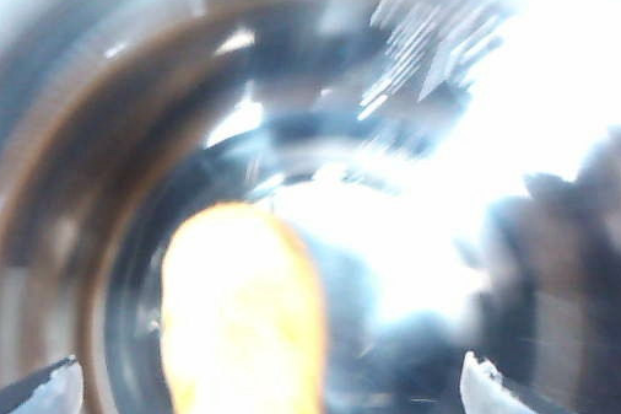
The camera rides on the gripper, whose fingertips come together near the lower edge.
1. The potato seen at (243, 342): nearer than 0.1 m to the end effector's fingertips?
yes
